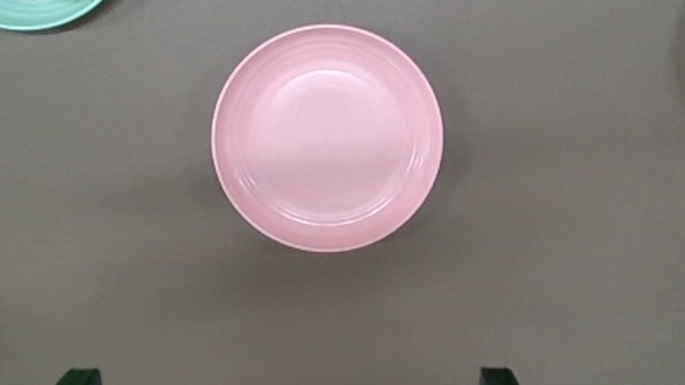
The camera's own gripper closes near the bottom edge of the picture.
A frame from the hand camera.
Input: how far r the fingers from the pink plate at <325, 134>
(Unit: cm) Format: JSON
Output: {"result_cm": 41}
